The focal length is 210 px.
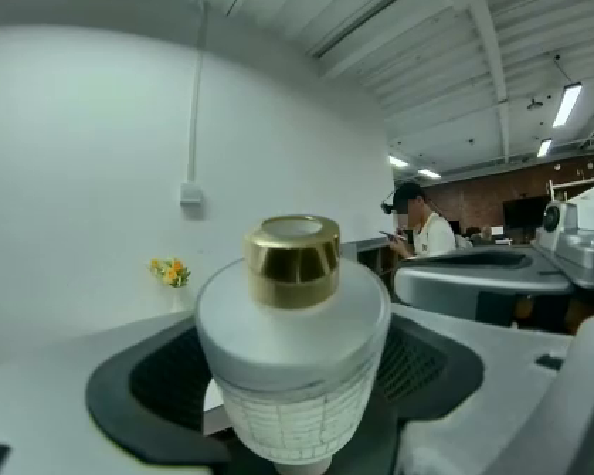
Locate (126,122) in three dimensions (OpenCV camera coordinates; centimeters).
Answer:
(-71.2, -45.6, 66.5)

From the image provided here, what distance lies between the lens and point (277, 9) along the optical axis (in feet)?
2.937

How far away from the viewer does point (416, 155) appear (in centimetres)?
390.6

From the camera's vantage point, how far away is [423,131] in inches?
110.13

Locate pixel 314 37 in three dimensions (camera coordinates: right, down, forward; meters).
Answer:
(0.131, -1.461, 1.171)

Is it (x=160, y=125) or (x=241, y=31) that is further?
(x=241, y=31)

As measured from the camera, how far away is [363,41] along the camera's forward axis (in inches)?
43.50

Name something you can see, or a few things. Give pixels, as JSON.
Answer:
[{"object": "small bottle", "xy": [291, 348]}]

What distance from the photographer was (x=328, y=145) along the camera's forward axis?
55.62 inches

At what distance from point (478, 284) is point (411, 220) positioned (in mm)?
1230

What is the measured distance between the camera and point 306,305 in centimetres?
6.6

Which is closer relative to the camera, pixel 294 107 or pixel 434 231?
pixel 434 231

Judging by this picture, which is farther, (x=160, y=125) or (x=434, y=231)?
(x=434, y=231)

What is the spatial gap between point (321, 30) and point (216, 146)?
1200 mm

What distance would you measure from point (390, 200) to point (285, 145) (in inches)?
28.20

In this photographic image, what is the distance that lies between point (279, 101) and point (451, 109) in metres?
2.494

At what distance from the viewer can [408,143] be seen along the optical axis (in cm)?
330.6

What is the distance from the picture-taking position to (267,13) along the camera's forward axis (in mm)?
919
